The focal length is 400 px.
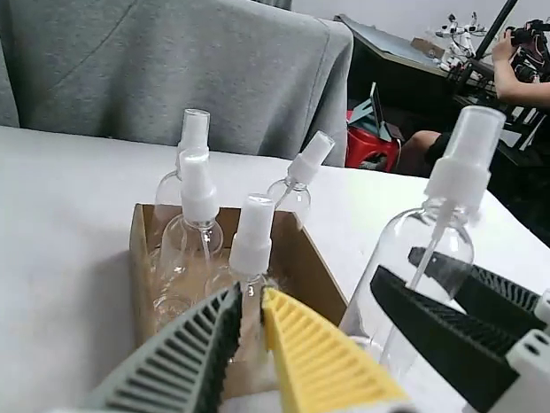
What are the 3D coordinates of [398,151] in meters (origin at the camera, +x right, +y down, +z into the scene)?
(0.520, -0.230, 1.693)

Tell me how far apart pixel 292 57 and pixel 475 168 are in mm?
414

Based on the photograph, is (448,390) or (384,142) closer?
(448,390)

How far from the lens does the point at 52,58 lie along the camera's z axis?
1.488 ft

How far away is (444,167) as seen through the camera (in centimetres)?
16.6

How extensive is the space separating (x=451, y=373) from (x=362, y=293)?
5.7cm

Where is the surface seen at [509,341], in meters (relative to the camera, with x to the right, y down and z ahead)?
(0.079, 0.045, 0.134)

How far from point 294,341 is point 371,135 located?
165.3cm

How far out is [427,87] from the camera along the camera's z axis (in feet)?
6.85

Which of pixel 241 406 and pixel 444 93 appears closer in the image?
pixel 241 406

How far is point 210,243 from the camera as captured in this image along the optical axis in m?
0.27

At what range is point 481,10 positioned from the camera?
2351 millimetres

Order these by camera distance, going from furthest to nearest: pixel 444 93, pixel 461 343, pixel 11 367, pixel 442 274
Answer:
1. pixel 444 93
2. pixel 11 367
3. pixel 442 274
4. pixel 461 343

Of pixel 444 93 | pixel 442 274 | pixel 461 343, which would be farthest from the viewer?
pixel 444 93

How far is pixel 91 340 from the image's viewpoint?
28.0 cm

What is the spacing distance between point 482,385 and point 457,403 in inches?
9.34

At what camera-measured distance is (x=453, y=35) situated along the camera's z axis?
6.951ft

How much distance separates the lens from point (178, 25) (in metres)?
0.45

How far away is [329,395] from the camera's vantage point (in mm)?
82

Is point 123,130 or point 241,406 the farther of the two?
point 123,130

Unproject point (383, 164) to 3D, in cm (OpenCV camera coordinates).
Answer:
(47.0, -18.1, 172.6)

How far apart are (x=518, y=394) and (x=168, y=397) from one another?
0.352 feet

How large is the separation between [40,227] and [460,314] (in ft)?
1.11
